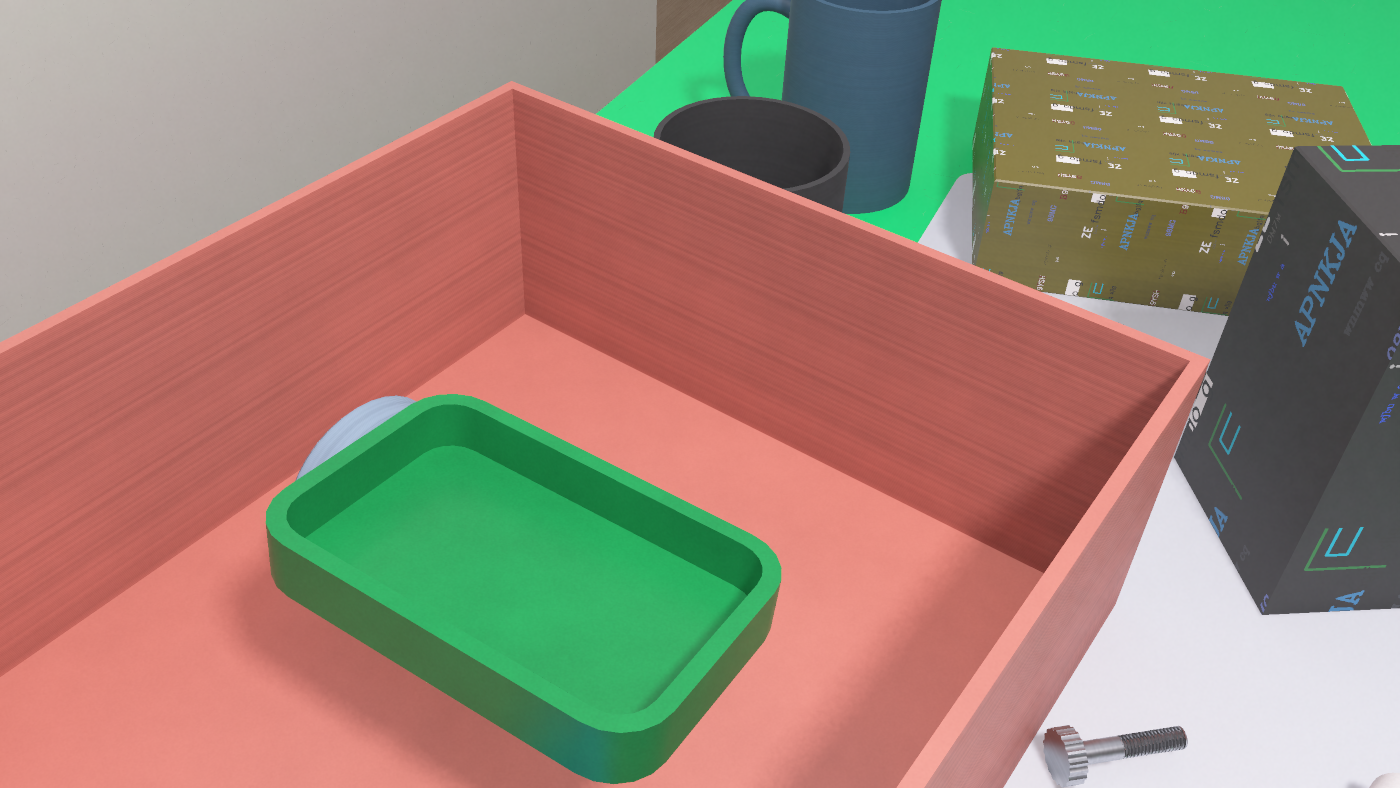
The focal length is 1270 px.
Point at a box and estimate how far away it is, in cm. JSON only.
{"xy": [1136, 174], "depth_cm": 61.6}
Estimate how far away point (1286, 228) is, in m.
0.458
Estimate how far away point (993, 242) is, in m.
0.628
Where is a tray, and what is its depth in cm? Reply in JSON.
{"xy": [528, 581], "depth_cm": 36.8}
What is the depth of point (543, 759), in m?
0.418
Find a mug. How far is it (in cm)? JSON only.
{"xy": [854, 81], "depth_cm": 64.3}
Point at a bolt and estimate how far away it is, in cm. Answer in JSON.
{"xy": [1080, 754], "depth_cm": 41.1}
